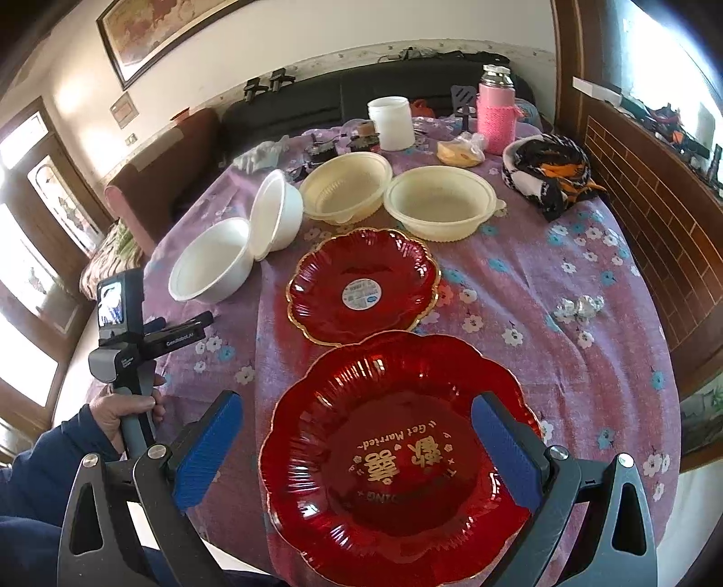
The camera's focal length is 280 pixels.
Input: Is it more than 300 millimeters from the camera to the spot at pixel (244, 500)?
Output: No.
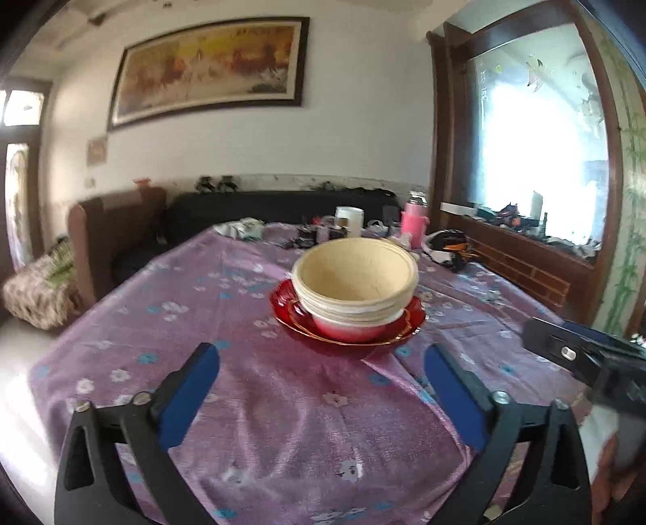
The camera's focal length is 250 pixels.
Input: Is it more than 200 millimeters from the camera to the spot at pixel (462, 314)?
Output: Yes.
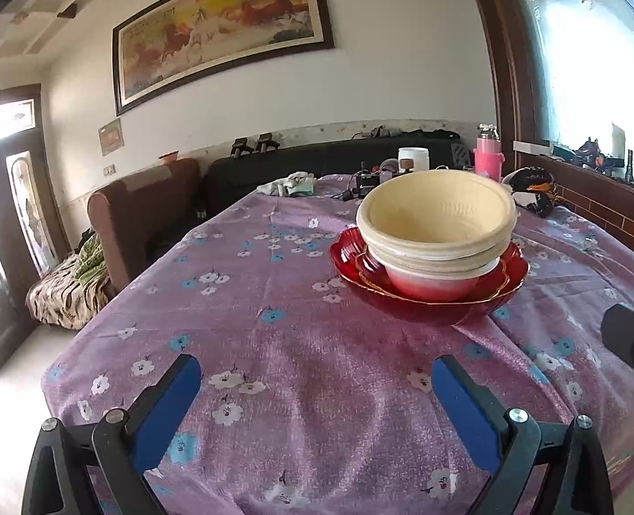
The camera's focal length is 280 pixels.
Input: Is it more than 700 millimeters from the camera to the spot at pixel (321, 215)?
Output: No.
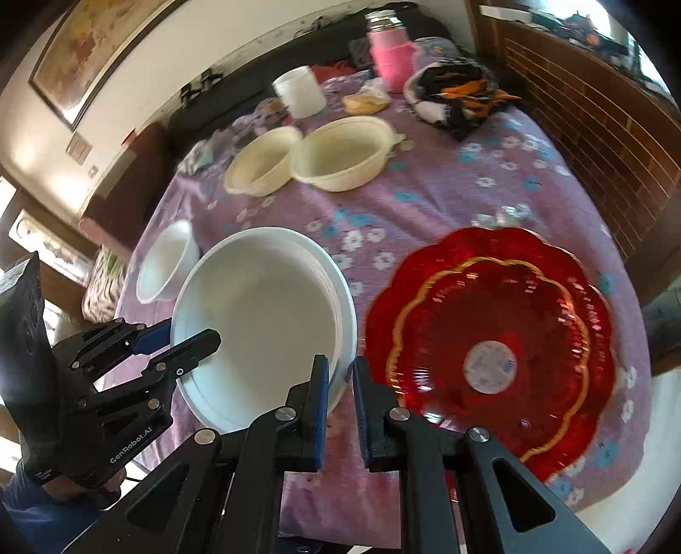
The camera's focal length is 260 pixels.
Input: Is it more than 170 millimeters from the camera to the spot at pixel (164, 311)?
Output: Yes.
